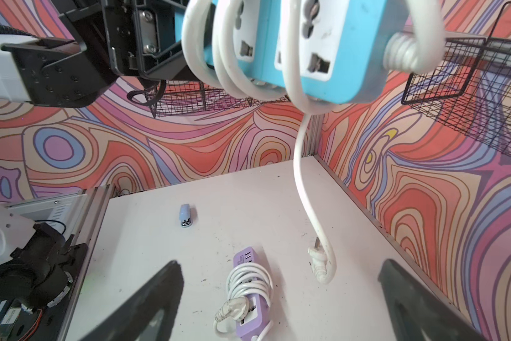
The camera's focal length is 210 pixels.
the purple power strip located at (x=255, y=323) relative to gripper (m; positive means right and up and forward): -0.041, -0.298, +0.128
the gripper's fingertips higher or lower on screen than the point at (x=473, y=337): higher
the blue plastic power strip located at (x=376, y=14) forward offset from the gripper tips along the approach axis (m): 0.026
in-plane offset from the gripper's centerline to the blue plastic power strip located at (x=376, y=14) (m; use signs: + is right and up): +0.034, +0.095
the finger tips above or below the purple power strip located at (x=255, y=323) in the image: above
